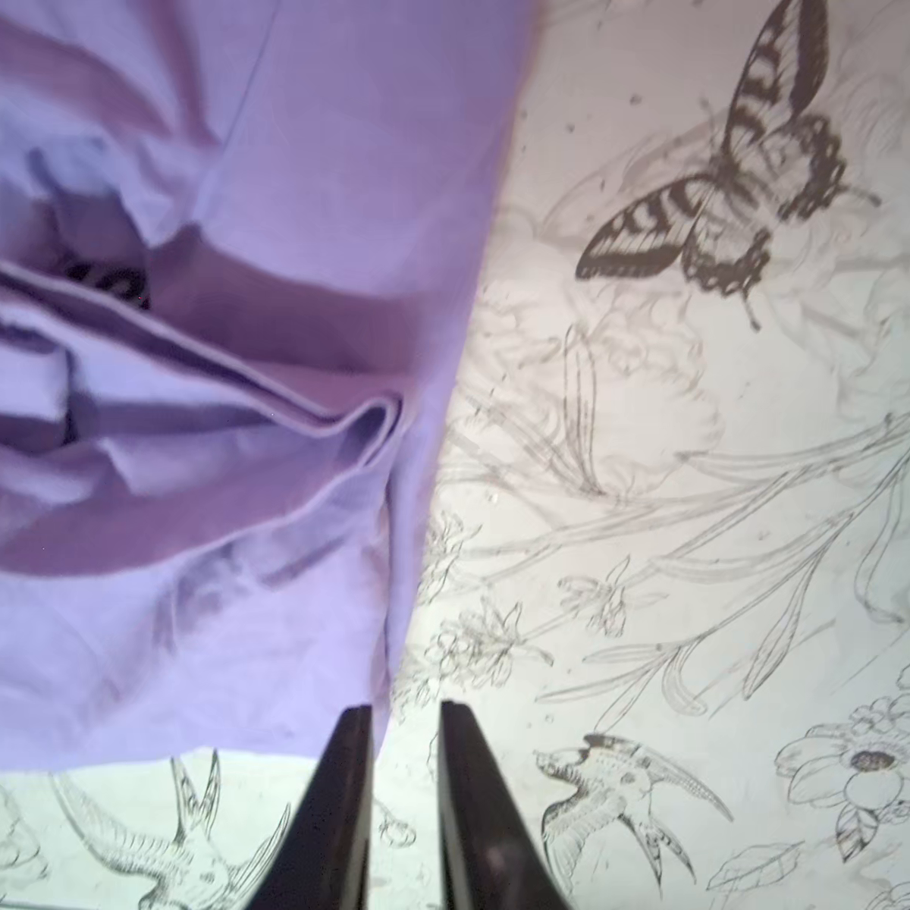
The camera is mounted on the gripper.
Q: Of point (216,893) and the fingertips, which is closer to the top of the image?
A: the fingertips
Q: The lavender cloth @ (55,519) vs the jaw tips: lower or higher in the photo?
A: higher
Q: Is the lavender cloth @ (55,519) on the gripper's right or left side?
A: left
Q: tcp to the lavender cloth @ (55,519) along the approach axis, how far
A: approx. 5.3 cm
